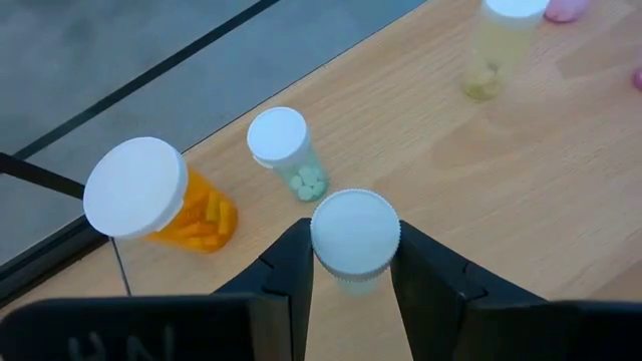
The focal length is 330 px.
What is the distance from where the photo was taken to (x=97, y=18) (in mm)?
1894

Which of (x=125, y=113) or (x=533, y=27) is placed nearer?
(x=533, y=27)

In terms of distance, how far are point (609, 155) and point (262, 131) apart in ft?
0.59

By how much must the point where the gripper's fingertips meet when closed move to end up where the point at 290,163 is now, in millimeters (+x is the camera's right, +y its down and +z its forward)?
(-25, -28, 34)

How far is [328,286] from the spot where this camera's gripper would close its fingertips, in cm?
7.2

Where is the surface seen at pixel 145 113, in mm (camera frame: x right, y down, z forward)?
(-846, -332, 1531)

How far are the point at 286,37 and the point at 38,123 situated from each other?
1.34 m

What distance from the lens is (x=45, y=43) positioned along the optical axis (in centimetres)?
189.3

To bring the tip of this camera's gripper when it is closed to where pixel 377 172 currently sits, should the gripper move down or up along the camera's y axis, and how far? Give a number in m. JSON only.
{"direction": "up", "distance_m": 0.025}

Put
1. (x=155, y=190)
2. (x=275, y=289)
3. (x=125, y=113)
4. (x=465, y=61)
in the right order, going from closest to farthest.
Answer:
(x=275, y=289) → (x=155, y=190) → (x=465, y=61) → (x=125, y=113)

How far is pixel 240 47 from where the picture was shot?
62.67 inches

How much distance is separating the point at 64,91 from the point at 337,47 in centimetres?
145.9

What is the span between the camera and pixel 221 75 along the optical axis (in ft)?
5.05

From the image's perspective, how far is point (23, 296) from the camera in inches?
9.95

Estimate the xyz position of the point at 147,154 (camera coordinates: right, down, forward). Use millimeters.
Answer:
(-77, -12, 140)

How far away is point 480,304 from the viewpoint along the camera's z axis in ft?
0.19

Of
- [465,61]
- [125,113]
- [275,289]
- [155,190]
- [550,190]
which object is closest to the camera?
[275,289]

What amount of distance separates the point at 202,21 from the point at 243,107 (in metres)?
0.67

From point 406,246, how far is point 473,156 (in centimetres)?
11.7

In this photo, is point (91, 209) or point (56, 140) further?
point (56, 140)

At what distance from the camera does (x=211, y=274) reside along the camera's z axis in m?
0.18

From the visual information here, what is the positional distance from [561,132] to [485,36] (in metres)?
0.07

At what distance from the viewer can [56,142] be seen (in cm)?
157.0

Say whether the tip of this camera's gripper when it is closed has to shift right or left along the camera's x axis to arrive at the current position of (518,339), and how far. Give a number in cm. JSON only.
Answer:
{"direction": "right", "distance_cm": 1.8}

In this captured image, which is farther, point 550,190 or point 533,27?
point 550,190

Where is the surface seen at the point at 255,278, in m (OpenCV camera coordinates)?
(-0.014, 0.020, 0.067)

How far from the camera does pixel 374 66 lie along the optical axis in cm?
21.7
